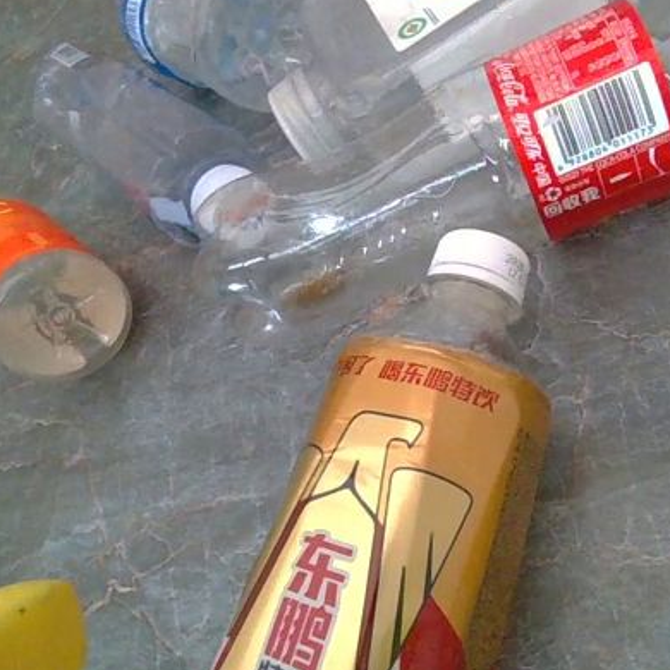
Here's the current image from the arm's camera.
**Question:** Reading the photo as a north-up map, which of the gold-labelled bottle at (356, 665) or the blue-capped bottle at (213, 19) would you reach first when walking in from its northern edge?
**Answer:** The blue-capped bottle

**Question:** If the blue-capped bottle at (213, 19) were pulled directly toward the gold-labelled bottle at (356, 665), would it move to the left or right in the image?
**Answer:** Right

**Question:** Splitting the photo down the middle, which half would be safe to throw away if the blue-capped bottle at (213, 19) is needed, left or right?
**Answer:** Right

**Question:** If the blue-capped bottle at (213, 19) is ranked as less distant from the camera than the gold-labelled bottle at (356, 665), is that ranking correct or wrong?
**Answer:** Wrong

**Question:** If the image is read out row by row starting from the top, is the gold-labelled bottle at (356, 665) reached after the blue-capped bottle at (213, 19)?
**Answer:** Yes

